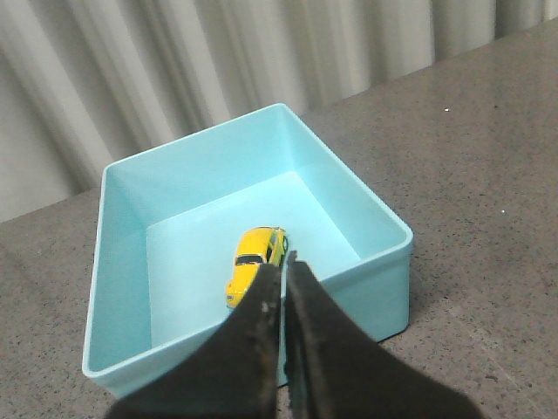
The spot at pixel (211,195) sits 577 millimetres from the camera.
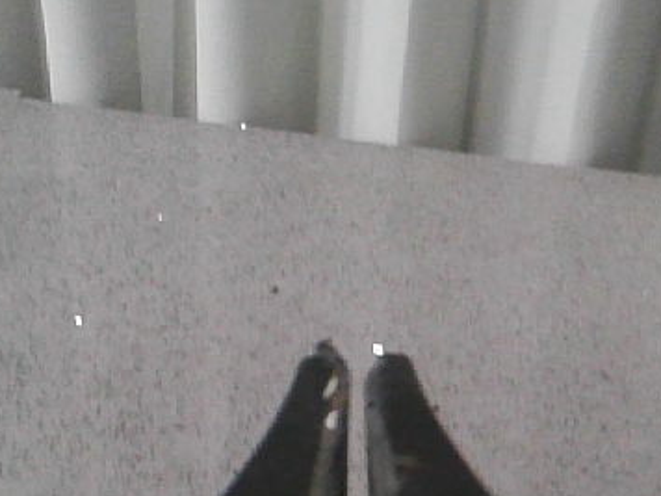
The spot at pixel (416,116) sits 681 millimetres from the camera.
